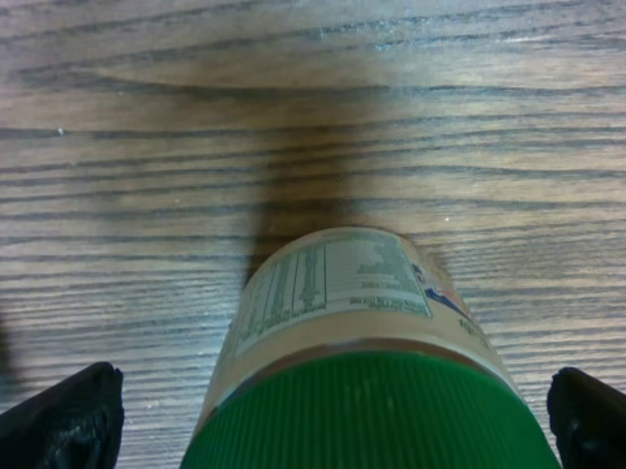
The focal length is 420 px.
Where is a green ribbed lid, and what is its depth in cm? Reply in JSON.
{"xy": [365, 409], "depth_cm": 5.8}
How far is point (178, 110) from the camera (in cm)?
11.0
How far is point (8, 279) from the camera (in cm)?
12.3
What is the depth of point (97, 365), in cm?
8.7
